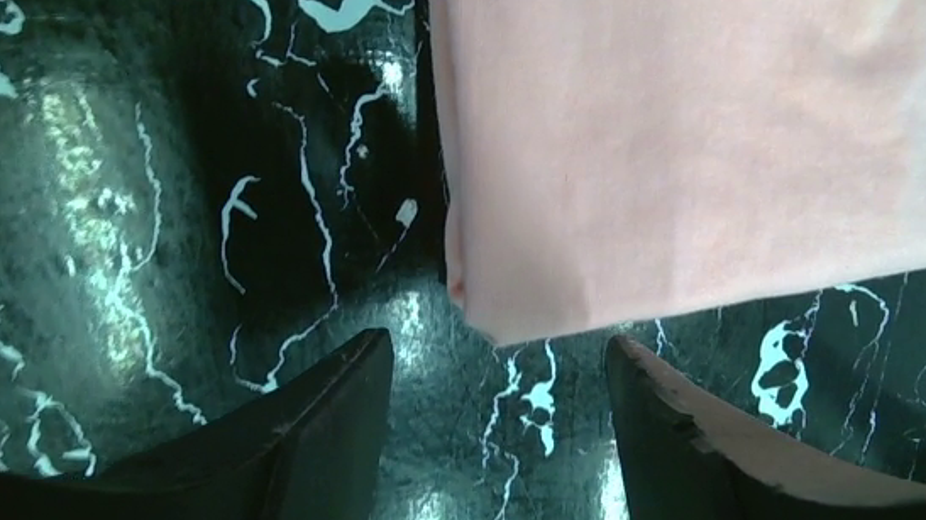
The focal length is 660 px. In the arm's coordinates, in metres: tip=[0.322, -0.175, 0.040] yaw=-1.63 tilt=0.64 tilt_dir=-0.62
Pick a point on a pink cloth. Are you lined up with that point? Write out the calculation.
Pink cloth: at (735, 77)
Going straight down, the gripper lands at: (486, 340)
Gap right in the picture ≈ 0.065 m
Gap up in the picture ≈ 0.060 m
Picture right, in the arm's axes = (cos(yaw), sin(yaw)) = (cos(-1.63), sin(-1.63)) = (-0.059, -0.998)
Picture up, in the arm's axes = (-sin(yaw), cos(yaw)) = (0.998, -0.059)
Move = gap right × picture right + gap up × picture up = 0.065 × (-0.059, -0.998) + 0.060 × (0.998, -0.059) = (0.056, -0.068) m
Target = tip + move = (0.322, -0.175) + (0.056, -0.068) = (0.378, -0.243) m
Distance to move = √(0.056² + (-0.068)²) = 0.088 m
Lined up (within 0.02 m)? 0.088 ≥ 0.02, so no
